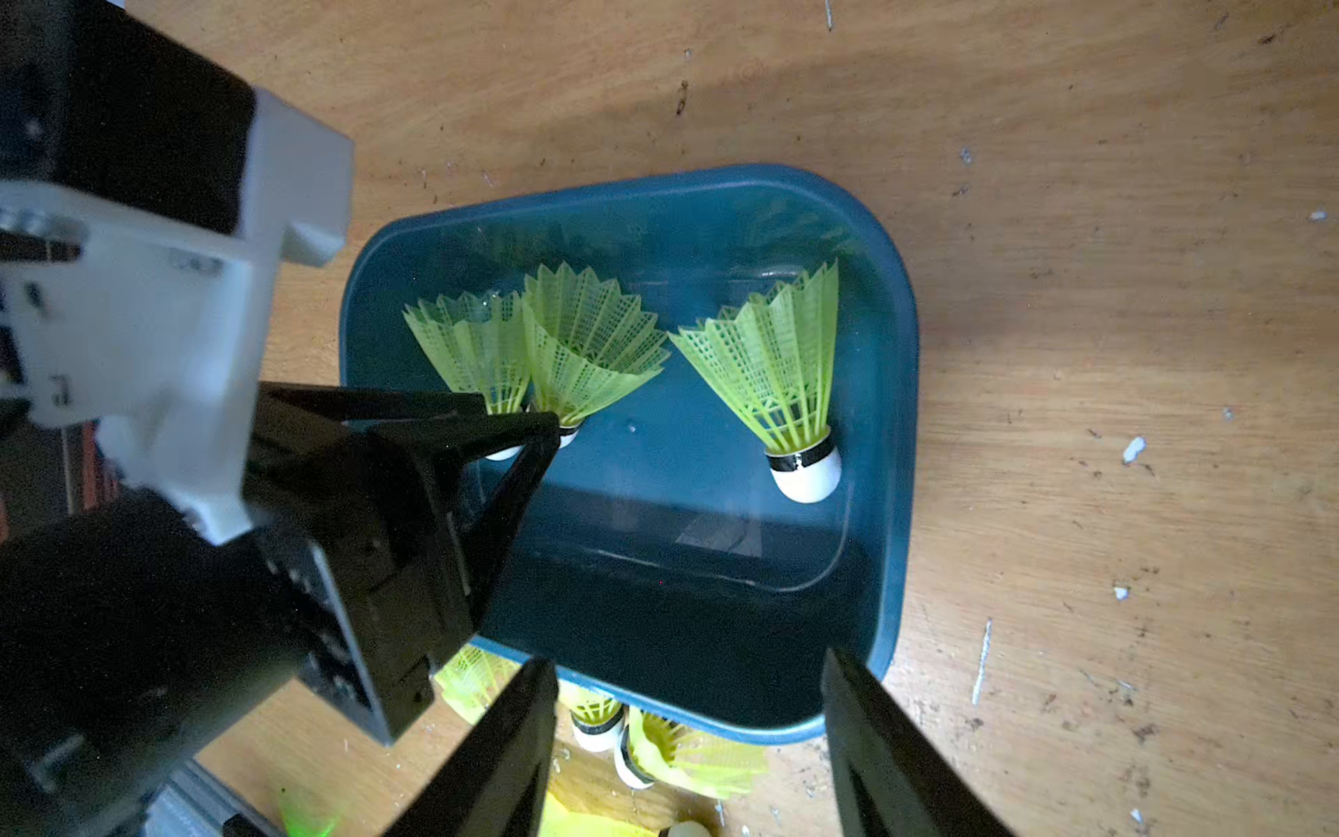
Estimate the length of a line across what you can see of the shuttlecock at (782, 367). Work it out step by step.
Physical size ≈ 7.5 cm
Edges: (750, 296), (835, 485)
Apparent size = √((835 - 750)² + (485 - 296)²) = 207 px
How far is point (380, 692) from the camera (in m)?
0.11
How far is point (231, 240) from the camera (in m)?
0.10
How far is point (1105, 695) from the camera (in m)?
0.16
